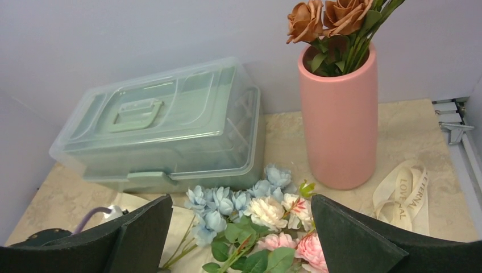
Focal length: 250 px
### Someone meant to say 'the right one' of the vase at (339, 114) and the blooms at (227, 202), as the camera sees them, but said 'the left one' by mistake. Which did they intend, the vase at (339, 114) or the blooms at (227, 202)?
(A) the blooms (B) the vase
(B)

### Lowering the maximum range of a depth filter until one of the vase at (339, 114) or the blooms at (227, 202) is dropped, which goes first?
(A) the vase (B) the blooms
(B)

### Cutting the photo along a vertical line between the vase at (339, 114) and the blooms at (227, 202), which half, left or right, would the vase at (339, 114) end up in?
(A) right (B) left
(A)

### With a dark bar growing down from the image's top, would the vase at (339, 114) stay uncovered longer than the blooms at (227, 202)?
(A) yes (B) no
(B)

